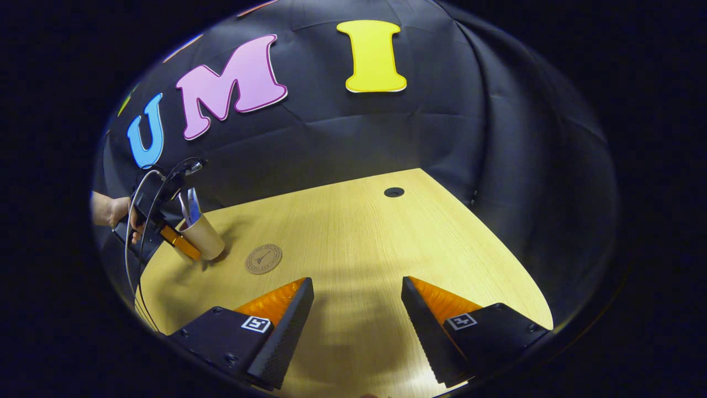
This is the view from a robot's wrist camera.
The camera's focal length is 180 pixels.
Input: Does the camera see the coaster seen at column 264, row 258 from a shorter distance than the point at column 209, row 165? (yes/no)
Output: Yes
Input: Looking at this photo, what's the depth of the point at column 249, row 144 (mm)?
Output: Its depth is about 422 mm.
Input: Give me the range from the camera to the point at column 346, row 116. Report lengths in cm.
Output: Estimated at 41.7 cm.
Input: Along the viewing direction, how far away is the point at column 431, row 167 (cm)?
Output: About 53.0 cm from the camera.
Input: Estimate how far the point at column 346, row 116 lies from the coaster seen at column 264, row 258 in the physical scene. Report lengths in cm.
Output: 42.9 cm
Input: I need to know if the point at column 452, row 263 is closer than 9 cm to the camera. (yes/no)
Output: No
